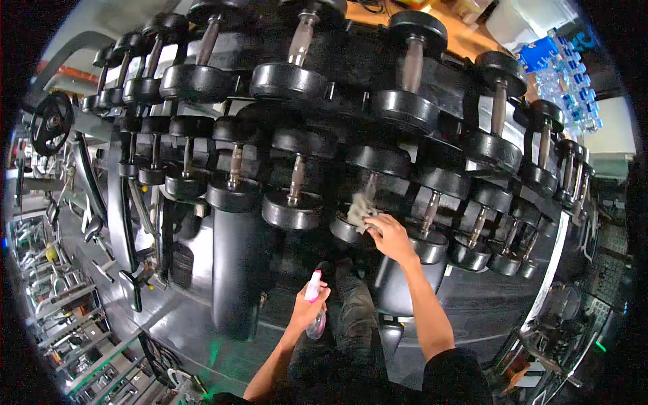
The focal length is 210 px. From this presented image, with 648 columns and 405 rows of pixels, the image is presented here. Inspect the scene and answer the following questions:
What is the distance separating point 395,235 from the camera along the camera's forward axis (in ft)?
1.502

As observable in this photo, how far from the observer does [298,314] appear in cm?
43.1

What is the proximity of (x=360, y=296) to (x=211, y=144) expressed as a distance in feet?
2.682

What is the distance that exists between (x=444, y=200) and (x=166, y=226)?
1.747 meters

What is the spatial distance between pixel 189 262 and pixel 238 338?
0.767m

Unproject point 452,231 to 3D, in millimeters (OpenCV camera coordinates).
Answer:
(479, 90, 663)

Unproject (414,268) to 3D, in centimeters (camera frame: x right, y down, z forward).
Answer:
(20.0, 13.4, 41.1)

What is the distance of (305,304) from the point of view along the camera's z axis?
1.442 ft

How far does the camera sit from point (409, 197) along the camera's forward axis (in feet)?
2.064

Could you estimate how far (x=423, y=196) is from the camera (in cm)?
62.8

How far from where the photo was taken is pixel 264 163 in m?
0.654

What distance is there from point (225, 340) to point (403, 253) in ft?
3.605

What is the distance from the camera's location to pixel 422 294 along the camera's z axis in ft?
1.265

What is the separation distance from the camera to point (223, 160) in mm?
678

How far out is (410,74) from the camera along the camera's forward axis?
11.54 inches

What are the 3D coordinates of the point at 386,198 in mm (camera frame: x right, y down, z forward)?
(191, -28, 607)
